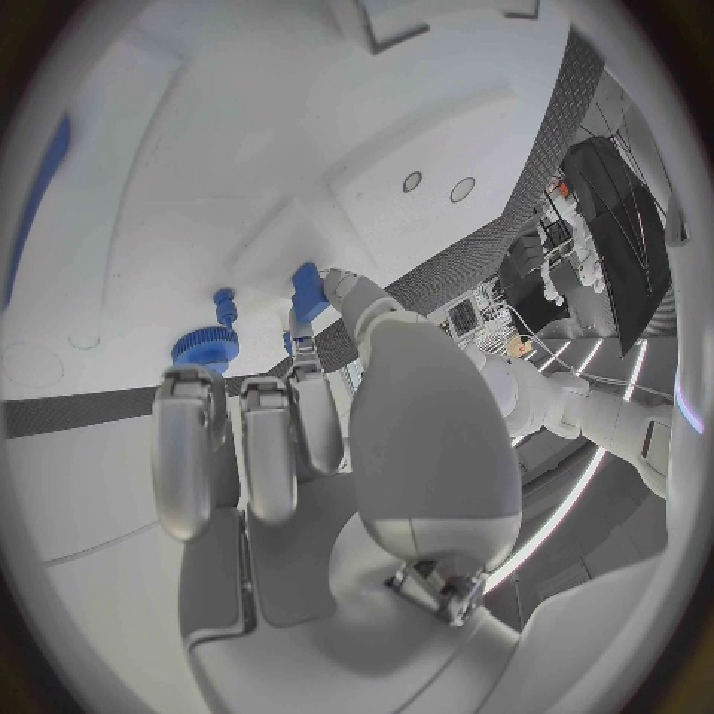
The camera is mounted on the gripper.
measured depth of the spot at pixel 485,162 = 0.094 metres.
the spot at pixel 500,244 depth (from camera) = 0.300 metres.
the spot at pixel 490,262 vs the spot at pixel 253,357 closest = The spot at pixel 253,357.
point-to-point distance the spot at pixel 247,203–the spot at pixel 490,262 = 0.495 metres.
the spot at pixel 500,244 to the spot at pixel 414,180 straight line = 0.339 metres.
